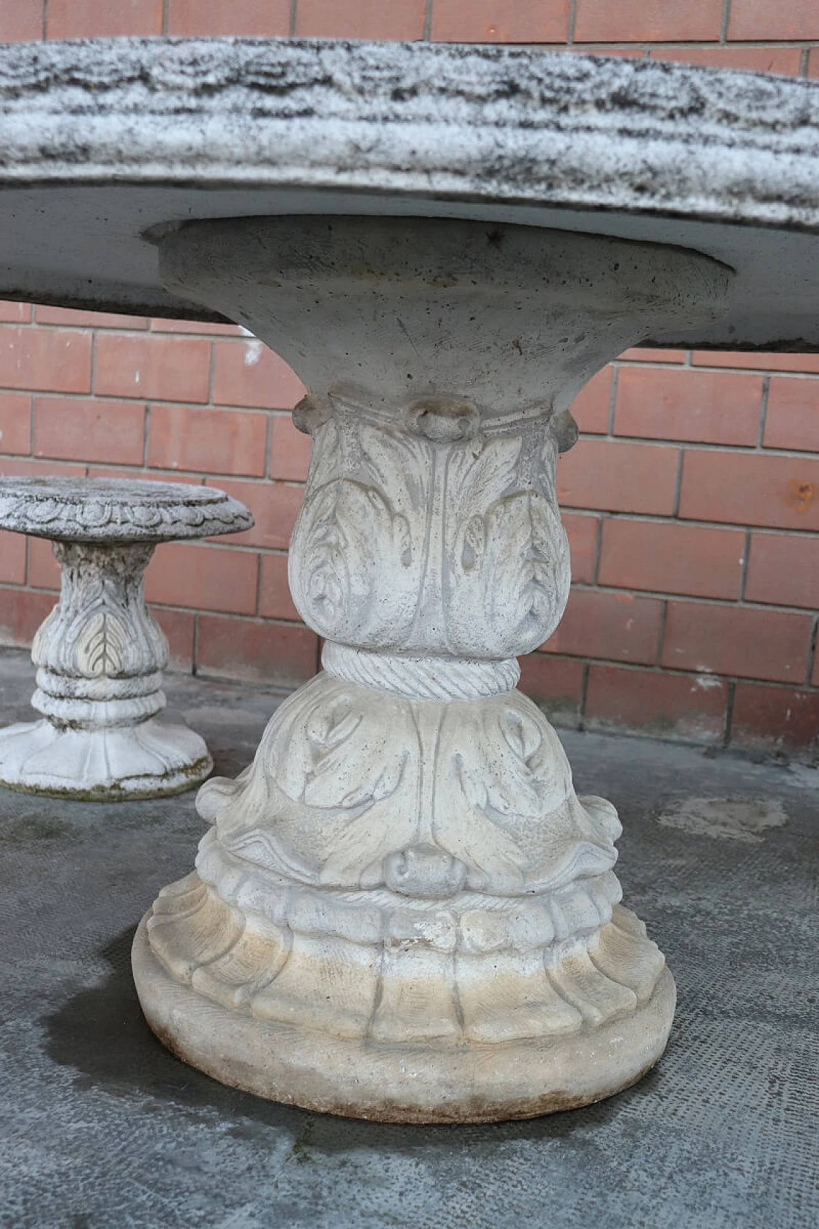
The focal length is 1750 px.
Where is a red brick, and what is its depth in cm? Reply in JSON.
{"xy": [736, 58], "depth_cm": 247.3}
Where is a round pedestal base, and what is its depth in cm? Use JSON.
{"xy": [400, 1064], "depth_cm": 142.1}
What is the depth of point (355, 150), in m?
1.088
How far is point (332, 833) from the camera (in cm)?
151.1
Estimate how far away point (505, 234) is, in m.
1.336
